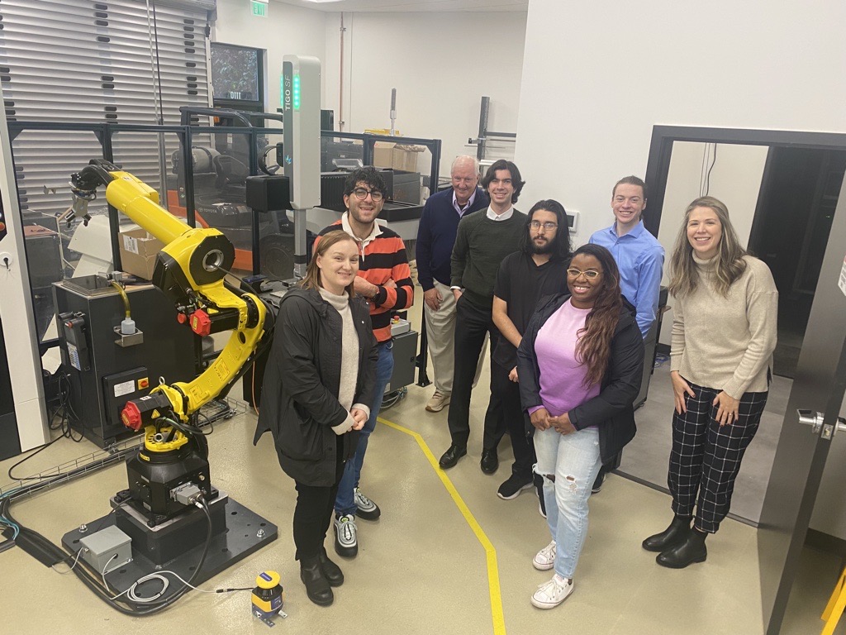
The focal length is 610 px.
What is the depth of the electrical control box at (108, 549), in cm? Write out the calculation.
Opposite edges: (82, 559), (131, 538)
Actual size ≈ 22.3 cm
Size in pixels = √((131 - 82)² + (559 - 538)²) = 53 px
Depth = focal length · actual size / size in pixels = 610 · 22.3 / 53 = 256.7 cm
